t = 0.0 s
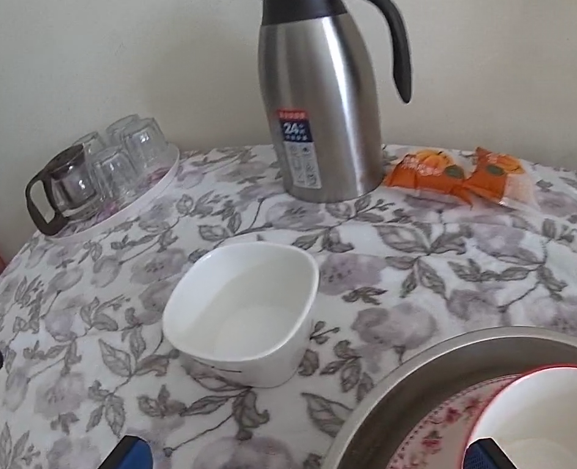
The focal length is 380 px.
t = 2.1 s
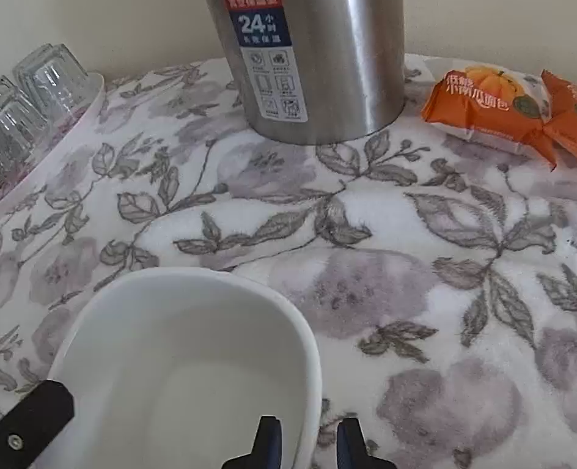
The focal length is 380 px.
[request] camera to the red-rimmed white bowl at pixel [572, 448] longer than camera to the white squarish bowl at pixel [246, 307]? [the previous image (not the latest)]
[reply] No
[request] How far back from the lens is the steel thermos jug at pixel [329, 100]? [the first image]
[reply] Roughly 37.1 centimetres
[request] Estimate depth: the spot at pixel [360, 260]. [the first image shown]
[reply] Roughly 33.7 centimetres
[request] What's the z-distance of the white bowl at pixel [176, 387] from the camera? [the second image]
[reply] Roughly 17.2 centimetres
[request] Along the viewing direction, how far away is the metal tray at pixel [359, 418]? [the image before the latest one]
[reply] Roughly 17.6 centimetres
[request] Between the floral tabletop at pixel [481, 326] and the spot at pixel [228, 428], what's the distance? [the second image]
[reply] Roughly 13.2 centimetres
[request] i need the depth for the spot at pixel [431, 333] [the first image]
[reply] Roughly 27.4 centimetres
